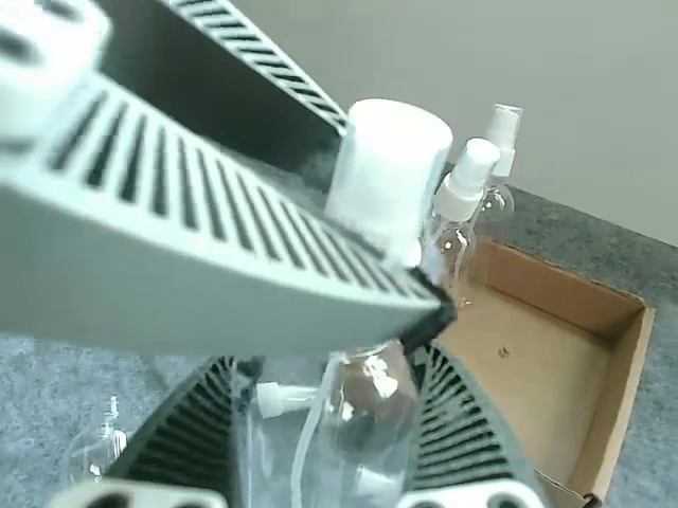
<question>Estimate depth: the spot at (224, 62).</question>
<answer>The camera is 0.085 m from the spot at (224, 62).</answer>
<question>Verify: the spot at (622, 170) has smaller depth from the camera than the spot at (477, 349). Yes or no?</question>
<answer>No.</answer>
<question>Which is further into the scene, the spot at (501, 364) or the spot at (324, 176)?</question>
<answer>The spot at (501, 364) is farther.</answer>
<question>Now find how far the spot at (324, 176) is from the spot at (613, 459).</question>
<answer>They're about 0.209 m apart.</answer>
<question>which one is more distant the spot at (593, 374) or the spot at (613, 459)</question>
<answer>The spot at (593, 374) is more distant.</answer>
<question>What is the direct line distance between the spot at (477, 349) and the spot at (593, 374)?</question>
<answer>Looks like 0.075 m.</answer>
